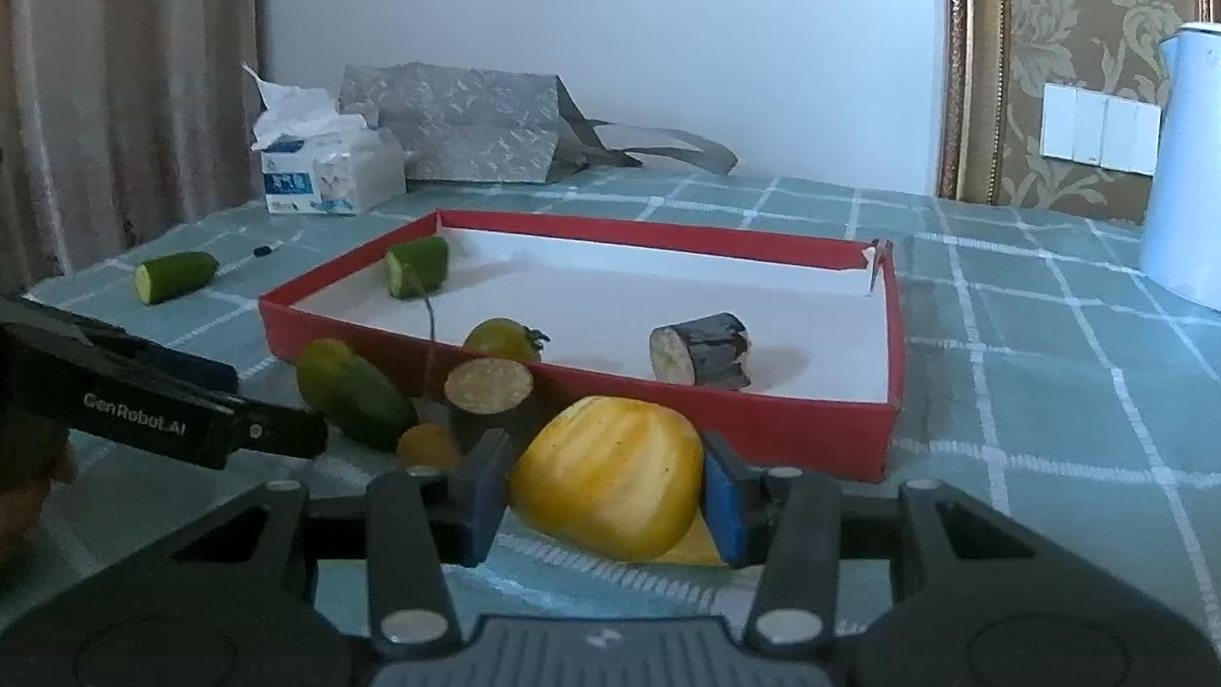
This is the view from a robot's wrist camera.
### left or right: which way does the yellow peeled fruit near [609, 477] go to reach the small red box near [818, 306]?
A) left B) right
B)

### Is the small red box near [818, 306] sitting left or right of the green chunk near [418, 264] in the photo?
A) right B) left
A)

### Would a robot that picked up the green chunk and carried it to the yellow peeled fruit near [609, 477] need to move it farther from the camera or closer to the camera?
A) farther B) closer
B)

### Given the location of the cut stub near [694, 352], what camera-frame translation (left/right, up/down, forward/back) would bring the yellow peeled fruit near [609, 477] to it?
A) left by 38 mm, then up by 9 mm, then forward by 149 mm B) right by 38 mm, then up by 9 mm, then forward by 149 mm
B)

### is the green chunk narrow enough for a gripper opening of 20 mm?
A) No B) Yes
A)

